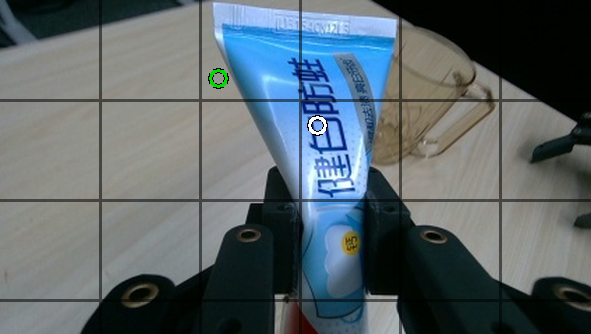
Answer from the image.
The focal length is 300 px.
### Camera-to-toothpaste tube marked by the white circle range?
Somewhere near 0.08 m.

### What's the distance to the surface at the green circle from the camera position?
The surface at the green circle sits about 0.31 m away.

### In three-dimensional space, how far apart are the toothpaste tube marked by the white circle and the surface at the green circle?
They're about 0.26 m apart.

